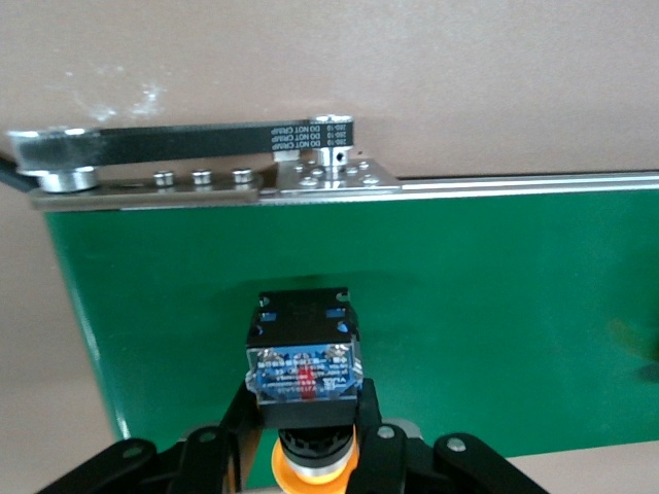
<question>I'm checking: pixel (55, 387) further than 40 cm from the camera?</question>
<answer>no</answer>
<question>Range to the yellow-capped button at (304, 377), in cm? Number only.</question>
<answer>13</answer>
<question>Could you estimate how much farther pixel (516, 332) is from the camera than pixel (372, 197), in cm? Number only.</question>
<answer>3</answer>
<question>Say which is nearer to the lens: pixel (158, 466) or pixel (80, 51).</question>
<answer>pixel (158, 466)</answer>
